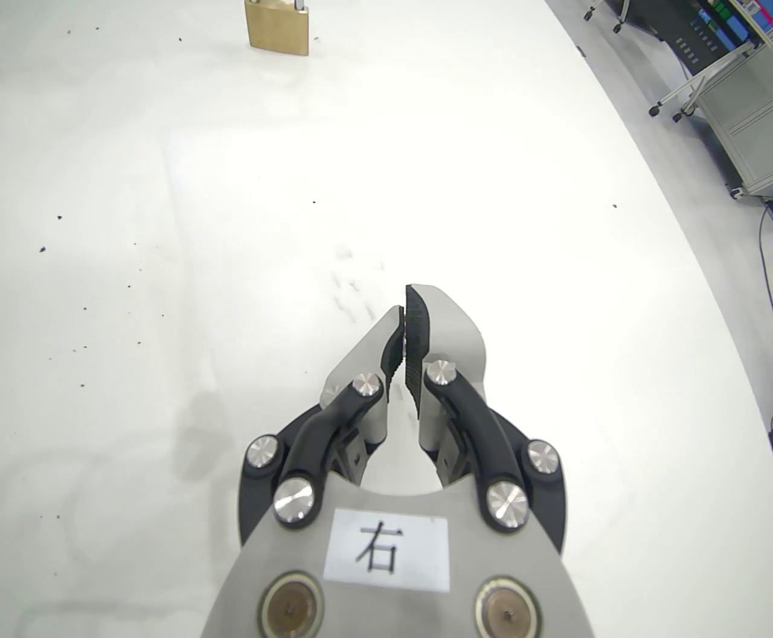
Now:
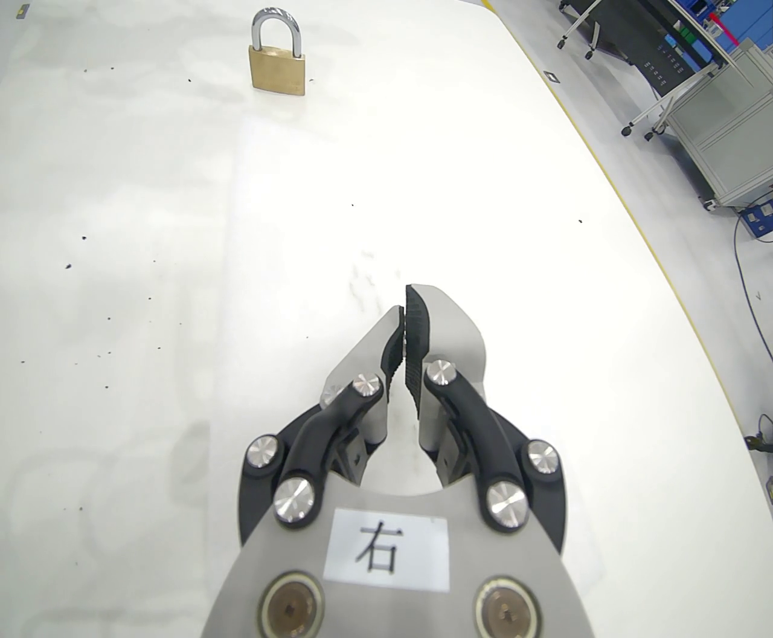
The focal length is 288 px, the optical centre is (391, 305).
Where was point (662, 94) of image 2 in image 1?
[693, 73]
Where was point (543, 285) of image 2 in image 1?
[572, 277]
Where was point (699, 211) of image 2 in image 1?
[725, 199]
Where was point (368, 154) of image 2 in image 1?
[378, 123]
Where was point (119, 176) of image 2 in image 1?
[100, 147]
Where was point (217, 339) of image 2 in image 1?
[203, 333]
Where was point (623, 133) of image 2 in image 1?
[650, 113]
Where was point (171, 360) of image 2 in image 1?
[152, 357]
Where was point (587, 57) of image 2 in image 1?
[615, 30]
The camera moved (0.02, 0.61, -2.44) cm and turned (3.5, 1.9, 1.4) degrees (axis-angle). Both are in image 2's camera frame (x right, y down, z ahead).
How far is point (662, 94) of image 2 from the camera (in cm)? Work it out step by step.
Same point in image 1: (693, 73)
Lens distortion: too large to triangulate
Estimated depth: about 190.0 cm
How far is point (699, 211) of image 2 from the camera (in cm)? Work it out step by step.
Same point in image 1: (725, 199)
Lens distortion: too large to triangulate
Estimated depth: about 202.0 cm
